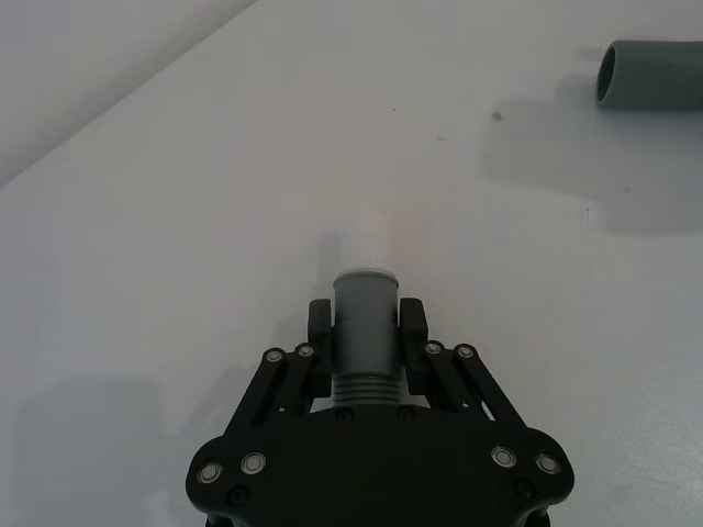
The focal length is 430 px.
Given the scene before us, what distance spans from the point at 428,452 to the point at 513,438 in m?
0.020

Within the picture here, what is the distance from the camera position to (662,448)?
14.8cm

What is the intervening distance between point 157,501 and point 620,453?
162 mm

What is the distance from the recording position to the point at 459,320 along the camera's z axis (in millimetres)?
168

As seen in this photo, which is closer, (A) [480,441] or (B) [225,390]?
(A) [480,441]

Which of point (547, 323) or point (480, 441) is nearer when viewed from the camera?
point (480, 441)

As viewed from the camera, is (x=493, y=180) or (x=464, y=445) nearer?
(x=464, y=445)

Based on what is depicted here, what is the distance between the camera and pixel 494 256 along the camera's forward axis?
180 mm

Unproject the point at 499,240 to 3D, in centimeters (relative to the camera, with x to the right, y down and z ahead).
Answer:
(6.3, -1.0, 18.3)

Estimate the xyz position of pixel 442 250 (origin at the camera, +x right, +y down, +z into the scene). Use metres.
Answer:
(0.038, -0.006, 0.181)

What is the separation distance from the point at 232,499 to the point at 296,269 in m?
0.112

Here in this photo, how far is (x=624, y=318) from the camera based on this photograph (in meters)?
0.168

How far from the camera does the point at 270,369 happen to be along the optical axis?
138 mm

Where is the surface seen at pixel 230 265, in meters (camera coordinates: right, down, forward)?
(-0.053, 0.000, 0.191)

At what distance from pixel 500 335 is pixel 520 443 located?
0.235ft

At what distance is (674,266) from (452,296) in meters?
0.096

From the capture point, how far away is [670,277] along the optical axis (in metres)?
0.177

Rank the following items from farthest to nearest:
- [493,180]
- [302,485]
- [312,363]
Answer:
[493,180] → [312,363] → [302,485]

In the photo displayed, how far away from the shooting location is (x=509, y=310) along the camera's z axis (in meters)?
0.170

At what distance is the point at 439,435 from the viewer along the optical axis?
0.326 ft

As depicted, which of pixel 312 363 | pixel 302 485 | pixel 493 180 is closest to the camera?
pixel 302 485

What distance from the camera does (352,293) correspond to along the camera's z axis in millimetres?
158

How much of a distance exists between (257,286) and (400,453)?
110 mm
